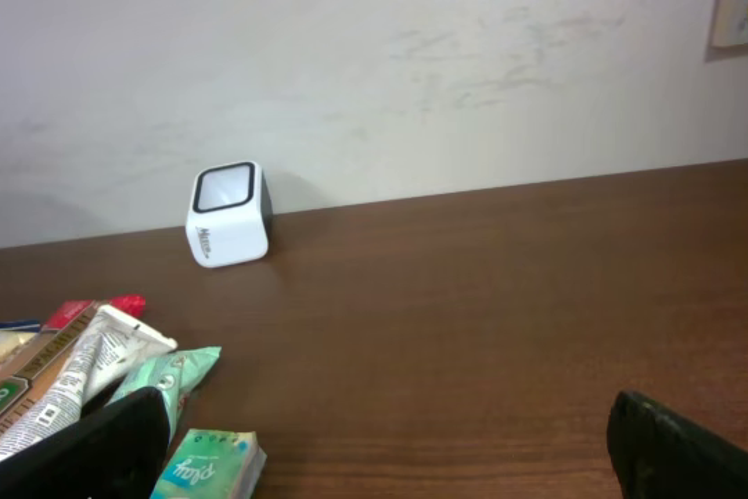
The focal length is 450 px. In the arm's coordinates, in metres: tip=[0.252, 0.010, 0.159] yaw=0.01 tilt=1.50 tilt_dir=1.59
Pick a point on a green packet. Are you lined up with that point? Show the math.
Green packet: pixel (218, 459)
Where the gripper would land, going straight down: below the picture
Gap right in the picture: about -0.124 m
Gap up in the picture: about 0.104 m
Picture right, in the arm's axes = (cos(yaw), sin(yaw)) = (cos(0.01), sin(0.01)) = (1.000, 0.010)
Picture up, in the arm's axes = (-sin(yaw), cos(yaw)) = (-0.010, 1.000)
Move = gap right * picture right + gap up * picture up = -0.124 * (1.000, 0.010) + 0.104 * (-0.010, 1.000) = (-0.125, 0.103) m
Target = tip + move = (0.252, 0.010) + (-0.125, 0.103) = (0.127, 0.113) m
Length of the move = sqrt((-0.125)^2 + 0.103^2) = 0.162 m
Lined up (within 0.02 m)? 0.162 >= 0.02, so no
